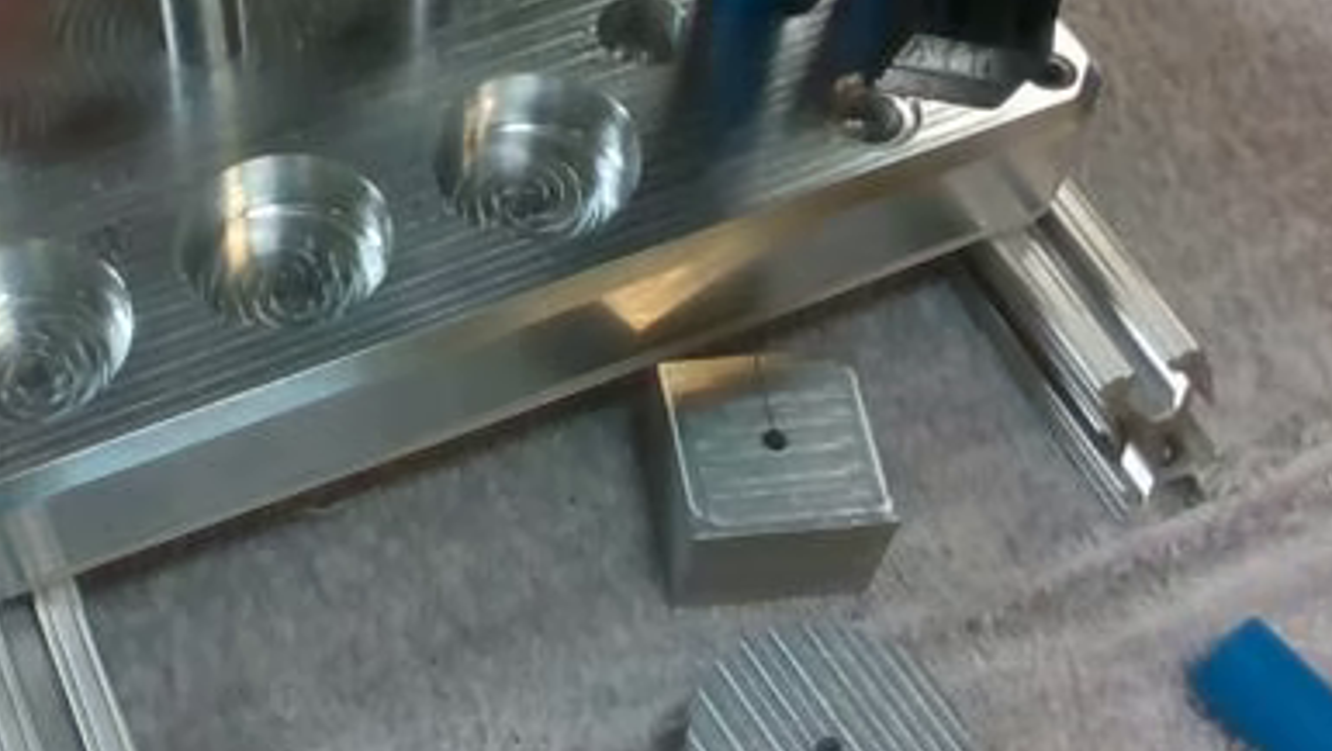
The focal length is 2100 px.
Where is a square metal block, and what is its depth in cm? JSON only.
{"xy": [776, 507], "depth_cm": 39.4}
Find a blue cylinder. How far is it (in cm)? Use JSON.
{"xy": [1267, 697], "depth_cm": 38.9}
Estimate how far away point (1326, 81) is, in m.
0.489
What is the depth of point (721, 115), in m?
0.411
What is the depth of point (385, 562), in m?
0.421
